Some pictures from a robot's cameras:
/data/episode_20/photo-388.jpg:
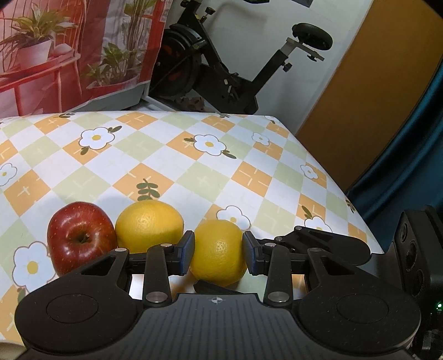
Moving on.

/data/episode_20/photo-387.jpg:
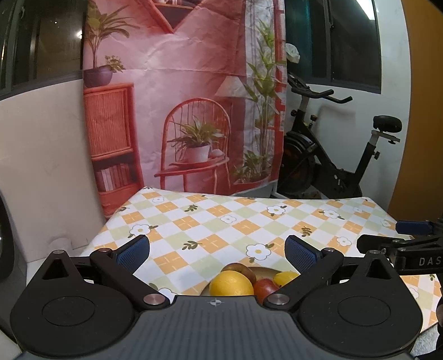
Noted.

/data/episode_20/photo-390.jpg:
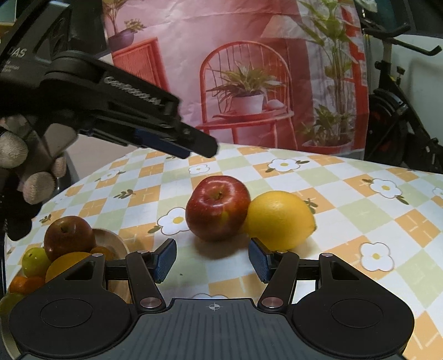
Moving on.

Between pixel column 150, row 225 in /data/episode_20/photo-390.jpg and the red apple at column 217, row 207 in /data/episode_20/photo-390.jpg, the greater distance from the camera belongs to pixel column 150, row 225 in /data/episode_20/photo-390.jpg.
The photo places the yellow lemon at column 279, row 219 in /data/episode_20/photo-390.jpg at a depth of sixteen centimetres.
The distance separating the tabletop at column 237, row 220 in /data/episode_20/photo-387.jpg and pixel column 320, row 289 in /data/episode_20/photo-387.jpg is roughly fifty centimetres.
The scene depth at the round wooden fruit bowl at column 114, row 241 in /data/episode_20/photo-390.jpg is twenty centimetres.
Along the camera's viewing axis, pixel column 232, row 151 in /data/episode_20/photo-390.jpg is forty-three centimetres out.
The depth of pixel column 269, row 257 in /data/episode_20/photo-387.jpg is forty-two centimetres.
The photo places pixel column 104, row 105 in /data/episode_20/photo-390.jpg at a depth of nine centimetres.
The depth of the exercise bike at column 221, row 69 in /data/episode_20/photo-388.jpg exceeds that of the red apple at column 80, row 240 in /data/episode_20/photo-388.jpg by seventy-six centimetres.
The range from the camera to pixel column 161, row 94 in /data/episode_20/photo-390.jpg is ten centimetres.
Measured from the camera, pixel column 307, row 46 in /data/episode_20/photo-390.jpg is sixty-eight centimetres away.
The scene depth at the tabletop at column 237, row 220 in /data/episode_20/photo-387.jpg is fifty-six centimetres.
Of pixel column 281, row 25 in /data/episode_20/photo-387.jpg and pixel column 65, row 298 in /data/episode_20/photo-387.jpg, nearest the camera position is pixel column 65, row 298 in /data/episode_20/photo-387.jpg.
